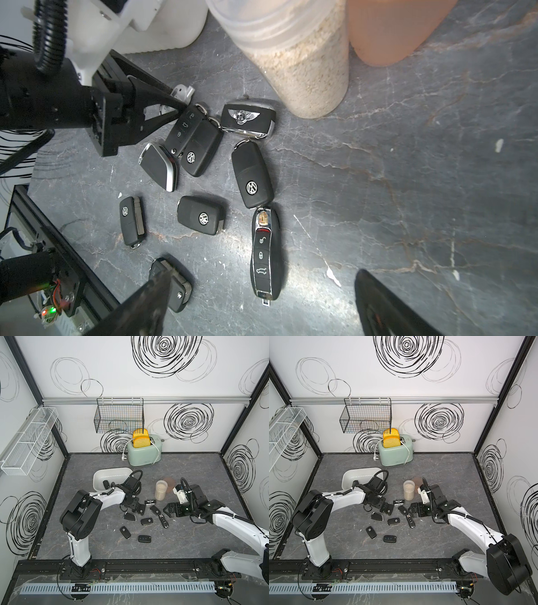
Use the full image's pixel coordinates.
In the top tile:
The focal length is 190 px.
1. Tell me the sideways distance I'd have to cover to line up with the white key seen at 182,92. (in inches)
left: 4.3
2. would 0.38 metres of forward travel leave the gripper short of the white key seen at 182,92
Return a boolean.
False
